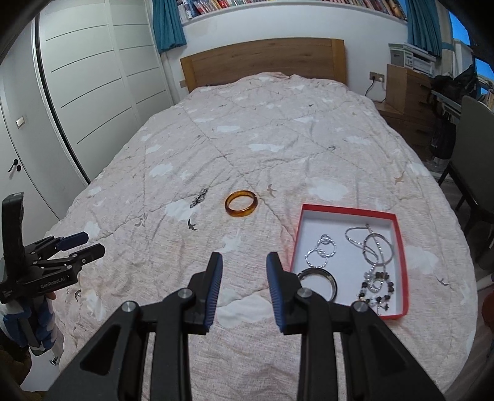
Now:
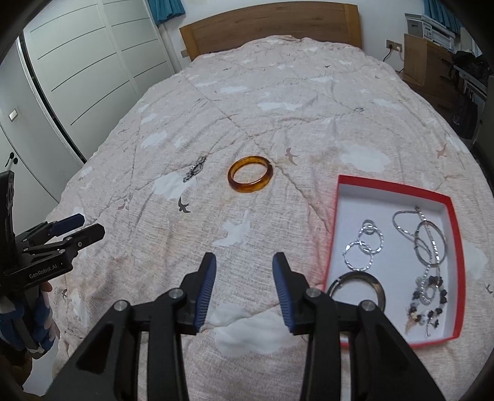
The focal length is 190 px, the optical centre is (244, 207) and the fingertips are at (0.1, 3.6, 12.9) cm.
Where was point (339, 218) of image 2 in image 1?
[303, 233]
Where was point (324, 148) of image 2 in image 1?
[296, 184]
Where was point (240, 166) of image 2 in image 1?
[234, 197]
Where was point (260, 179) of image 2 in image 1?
[248, 207]
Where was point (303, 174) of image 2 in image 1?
[278, 204]
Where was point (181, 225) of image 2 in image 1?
[190, 239]
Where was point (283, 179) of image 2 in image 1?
[264, 207]
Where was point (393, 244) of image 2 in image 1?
[345, 250]
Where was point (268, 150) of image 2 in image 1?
[255, 186]
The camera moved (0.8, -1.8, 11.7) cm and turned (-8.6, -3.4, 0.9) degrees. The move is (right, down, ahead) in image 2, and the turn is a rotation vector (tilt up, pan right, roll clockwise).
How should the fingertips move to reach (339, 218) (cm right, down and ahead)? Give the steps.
Same point in image 1: (303, 233)
Lens distortion: too large to triangulate
Depth by eye: about 23.3 cm
Right of the camera: about 12.8 cm
Down from the camera: about 1.5 cm
From the fingertips = (right, down, depth) - fingertips = (12.8, 1.5, 23.3) - (0.1, 3.6, 12.9) = (12.7, -2.1, 10.4) cm
Would the fingertips close on that exact spot? no
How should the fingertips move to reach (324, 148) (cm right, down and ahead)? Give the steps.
Same point in image 1: (296, 184)
Lens distortion: too large to triangulate
Depth by eye: about 30.6 cm
Right of the camera: about 14.2 cm
Down from the camera: about -10.5 cm
From the fingertips = (right, down, depth) - fingertips = (14.2, -10.5, 30.6) - (0.1, 3.6, 12.9) = (14.1, -14.1, 17.7) cm
Would the fingertips close on that exact spot? no
